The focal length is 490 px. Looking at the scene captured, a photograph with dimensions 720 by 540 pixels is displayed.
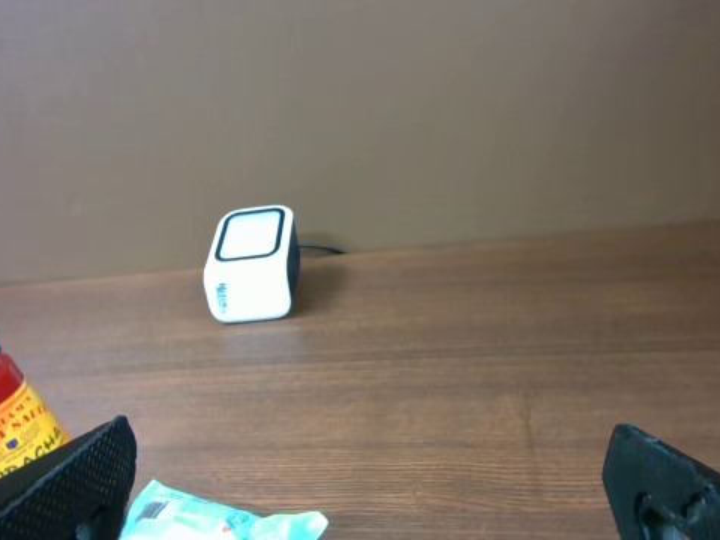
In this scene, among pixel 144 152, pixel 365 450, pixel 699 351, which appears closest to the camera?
pixel 365 450

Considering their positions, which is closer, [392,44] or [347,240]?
[392,44]

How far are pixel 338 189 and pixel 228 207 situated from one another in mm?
147

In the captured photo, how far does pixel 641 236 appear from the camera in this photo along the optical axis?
568mm

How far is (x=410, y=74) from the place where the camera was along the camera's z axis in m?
0.54

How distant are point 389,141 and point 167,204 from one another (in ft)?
0.99

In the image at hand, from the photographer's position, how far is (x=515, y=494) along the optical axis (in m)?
0.29

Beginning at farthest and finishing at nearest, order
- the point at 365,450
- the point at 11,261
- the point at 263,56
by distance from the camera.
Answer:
1. the point at 11,261
2. the point at 263,56
3. the point at 365,450

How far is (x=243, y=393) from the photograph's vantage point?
1.362 ft

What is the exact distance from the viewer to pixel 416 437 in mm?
341

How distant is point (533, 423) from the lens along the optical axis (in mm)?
336

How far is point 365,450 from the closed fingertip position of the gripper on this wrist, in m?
0.26

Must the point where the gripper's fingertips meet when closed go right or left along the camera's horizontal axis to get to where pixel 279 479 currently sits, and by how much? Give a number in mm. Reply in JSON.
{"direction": "left", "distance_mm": 56}

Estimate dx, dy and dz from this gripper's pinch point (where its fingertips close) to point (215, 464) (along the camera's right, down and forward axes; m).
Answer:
(-0.105, 0.103, 0.252)

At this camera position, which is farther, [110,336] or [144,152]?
[144,152]

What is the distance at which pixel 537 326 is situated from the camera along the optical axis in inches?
17.23

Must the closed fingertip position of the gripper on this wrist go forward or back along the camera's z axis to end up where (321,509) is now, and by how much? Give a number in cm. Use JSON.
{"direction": "forward", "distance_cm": 20.6}

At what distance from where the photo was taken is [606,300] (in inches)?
18.06

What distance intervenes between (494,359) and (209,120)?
0.43m

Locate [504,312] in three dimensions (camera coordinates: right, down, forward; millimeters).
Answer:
(140, 41, 466)

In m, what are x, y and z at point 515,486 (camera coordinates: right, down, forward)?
(0.094, 0.132, 0.292)

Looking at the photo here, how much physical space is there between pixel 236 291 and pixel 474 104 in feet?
1.10

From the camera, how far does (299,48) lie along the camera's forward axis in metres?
0.54

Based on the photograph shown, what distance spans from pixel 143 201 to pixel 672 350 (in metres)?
0.61

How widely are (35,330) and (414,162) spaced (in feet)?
1.62

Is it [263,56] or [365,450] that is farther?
[263,56]

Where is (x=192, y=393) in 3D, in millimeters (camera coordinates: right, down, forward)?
(-146, 108, 426)
